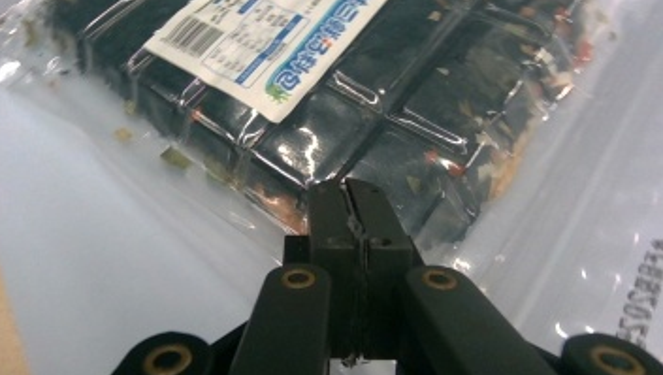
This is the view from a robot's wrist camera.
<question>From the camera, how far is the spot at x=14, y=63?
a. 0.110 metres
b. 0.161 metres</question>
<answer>b.</answer>
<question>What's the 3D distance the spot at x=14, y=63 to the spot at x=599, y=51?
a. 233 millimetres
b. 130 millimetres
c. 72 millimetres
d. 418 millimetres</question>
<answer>a.</answer>
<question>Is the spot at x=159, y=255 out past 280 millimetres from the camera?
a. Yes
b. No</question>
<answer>b.</answer>
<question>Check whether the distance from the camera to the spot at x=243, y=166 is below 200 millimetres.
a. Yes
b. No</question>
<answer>a.</answer>
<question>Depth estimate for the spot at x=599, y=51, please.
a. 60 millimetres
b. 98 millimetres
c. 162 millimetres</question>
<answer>c.</answer>
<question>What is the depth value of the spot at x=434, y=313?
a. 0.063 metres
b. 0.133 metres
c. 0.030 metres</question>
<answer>a.</answer>
